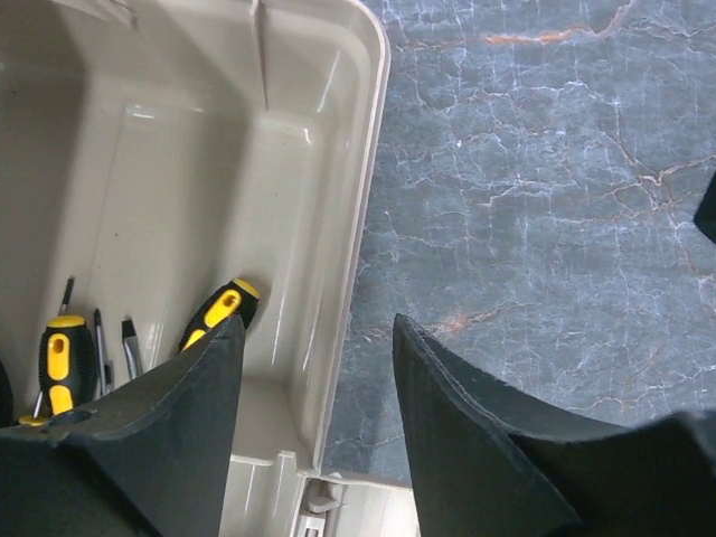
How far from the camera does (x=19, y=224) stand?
0.250 meters

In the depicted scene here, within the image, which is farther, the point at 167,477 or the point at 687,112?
the point at 687,112

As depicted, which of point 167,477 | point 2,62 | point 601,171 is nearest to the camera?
point 167,477

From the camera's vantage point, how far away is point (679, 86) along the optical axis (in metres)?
0.304

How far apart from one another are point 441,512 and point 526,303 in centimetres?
22.0

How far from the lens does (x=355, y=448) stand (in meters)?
0.276

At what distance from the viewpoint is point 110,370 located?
10.11 inches

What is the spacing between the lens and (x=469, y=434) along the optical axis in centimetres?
7.1

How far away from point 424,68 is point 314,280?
13.8cm

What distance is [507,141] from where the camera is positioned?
0.289 metres

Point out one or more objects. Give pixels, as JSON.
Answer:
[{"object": "screwdriver", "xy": [220, 312]}]

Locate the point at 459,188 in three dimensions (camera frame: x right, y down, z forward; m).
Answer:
(0.058, -0.046, 0.285)

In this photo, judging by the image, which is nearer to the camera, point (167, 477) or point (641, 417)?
point (167, 477)

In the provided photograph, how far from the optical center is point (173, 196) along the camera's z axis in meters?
0.262

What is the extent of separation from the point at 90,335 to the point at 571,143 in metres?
0.295

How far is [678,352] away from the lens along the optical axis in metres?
0.303

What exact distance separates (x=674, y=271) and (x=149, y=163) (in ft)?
1.031

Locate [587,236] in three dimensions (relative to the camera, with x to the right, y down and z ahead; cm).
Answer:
(13.5, -1.9, 29.6)
